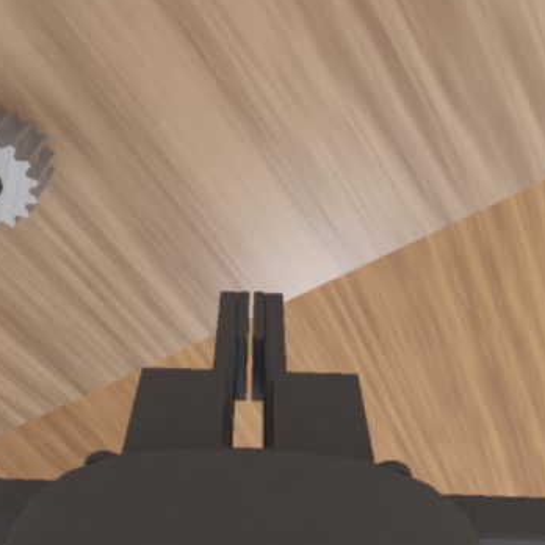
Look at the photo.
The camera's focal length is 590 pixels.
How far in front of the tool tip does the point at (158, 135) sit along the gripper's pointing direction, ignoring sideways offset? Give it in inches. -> 2.3 inches in the pointing direction.
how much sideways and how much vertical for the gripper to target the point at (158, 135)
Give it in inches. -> 1.1 inches to the left and 0.7 inches up to line up with the point at (158, 135).
